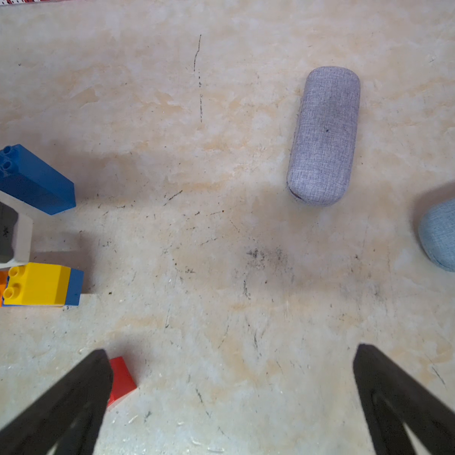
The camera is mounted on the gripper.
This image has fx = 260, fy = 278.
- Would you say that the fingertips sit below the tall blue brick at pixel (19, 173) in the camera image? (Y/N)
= Y
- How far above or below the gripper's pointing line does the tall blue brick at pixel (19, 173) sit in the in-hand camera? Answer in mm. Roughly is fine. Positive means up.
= 21
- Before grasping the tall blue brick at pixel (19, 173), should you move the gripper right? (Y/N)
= N
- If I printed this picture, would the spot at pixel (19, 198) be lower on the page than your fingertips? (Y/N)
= N
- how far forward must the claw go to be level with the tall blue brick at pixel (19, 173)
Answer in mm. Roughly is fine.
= 168
